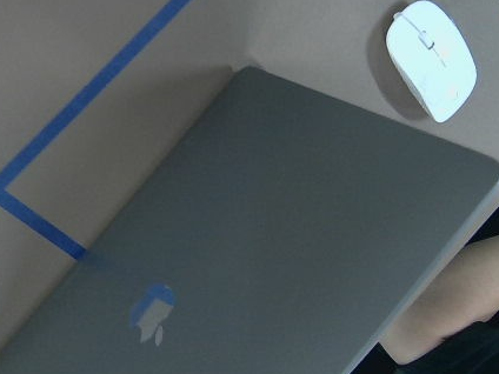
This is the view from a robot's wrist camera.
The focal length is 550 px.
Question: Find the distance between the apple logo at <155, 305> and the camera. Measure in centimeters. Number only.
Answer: 30.0

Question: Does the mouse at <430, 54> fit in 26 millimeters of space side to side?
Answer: no

